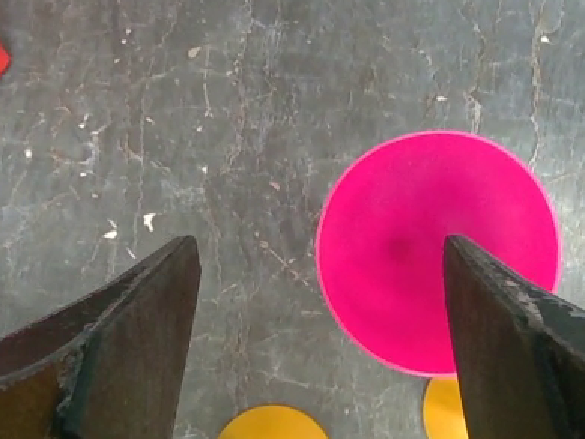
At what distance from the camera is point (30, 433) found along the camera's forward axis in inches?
2.69

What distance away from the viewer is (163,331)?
0.389 feet

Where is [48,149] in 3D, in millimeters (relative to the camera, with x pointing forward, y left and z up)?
(378, 154, 45)

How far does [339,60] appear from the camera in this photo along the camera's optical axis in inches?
14.55

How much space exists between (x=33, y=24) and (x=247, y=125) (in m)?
0.158

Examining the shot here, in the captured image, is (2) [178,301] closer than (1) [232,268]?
Yes

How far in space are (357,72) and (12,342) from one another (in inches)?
12.33

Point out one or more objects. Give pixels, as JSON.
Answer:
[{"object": "round pink disc", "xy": [438, 251]}]

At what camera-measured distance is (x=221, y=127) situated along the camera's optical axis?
14.64 inches

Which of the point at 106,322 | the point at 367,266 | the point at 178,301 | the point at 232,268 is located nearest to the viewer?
the point at 106,322

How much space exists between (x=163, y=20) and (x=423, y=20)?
0.557 ft

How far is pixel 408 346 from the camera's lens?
198 millimetres

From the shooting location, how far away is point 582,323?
87mm

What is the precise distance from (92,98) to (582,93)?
0.315 meters

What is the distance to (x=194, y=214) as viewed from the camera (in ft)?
1.214

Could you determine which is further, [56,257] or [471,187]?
[56,257]

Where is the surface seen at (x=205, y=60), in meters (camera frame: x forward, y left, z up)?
(0.375, 0.056, 0.103)

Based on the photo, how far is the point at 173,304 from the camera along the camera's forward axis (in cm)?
12.6
